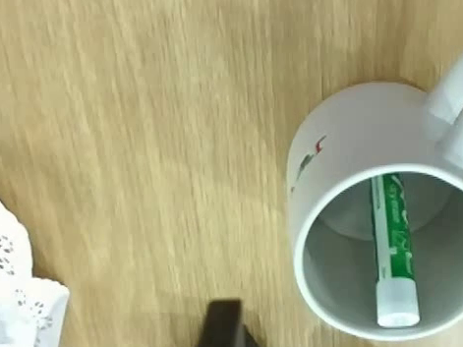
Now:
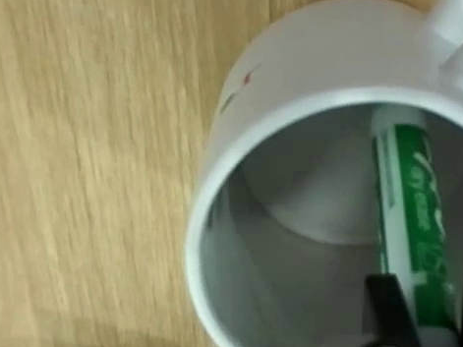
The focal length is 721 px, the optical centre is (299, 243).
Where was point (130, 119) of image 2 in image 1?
[228, 163]
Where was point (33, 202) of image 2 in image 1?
[160, 219]
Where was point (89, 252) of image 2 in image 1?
[197, 251]
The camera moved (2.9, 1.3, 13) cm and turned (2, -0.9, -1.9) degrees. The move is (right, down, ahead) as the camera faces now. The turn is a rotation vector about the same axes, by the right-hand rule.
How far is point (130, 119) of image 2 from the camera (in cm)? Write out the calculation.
Match in image 1: (228, 163)
Lens distortion: small
Corrected for the turn = (228, 163) rotated by (-2, 0.9, 1.9) degrees = (242, 186)
Disparity in x = 242 - 130 = 112 px
Pixels from centre = 242 - 299 = -57 px
Depth = (focal length · move right - pixels from centre · move ahead) / disparity = (721 · 2.9 - (-57) · 13) / 112 = (2090.9 - (-741)) / 112 = 2831.9 / 112 = 25.3 cm
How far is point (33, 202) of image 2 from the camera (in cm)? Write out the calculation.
Match in image 1: (160, 219)
Lens distortion: small
Corrected for the turn = (160, 219) rotated by (-2, 0.9, 1.9) degrees = (172, 240)
Disparity in x = 172 - 33 = 139 px
Pixels from centre = 172 - 299 = -127 px
Depth = (focal length · move right - pixels from centre · move ahead) / disparity = (721 · 2.9 - (-127) · 13) / 139 = (2090.9 - (-1651)) / 139 = 3741.9 / 139 = 26.9 cm
